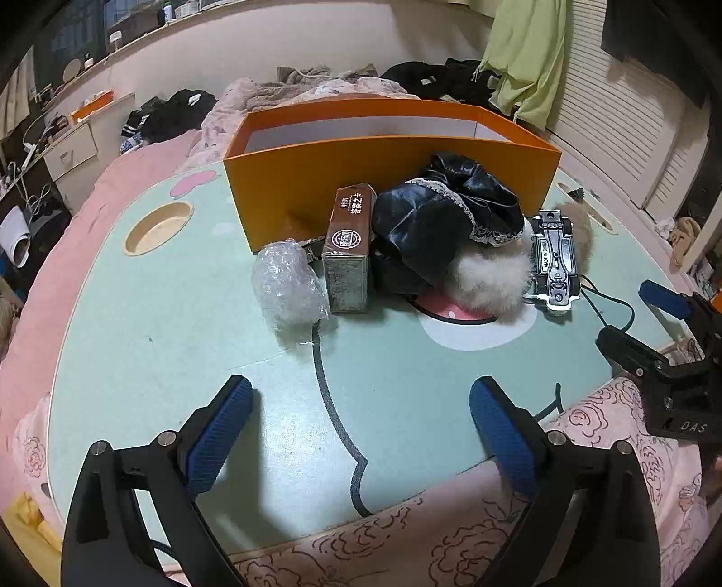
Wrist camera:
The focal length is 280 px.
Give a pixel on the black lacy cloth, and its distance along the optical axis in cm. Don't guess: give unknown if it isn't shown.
(447,224), 12 cm
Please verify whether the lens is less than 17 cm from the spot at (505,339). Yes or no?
Yes.
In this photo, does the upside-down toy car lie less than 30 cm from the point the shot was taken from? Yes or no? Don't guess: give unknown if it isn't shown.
Yes.
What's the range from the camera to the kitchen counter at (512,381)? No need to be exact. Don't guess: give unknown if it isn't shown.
unknown
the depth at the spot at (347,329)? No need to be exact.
14 cm from the camera.
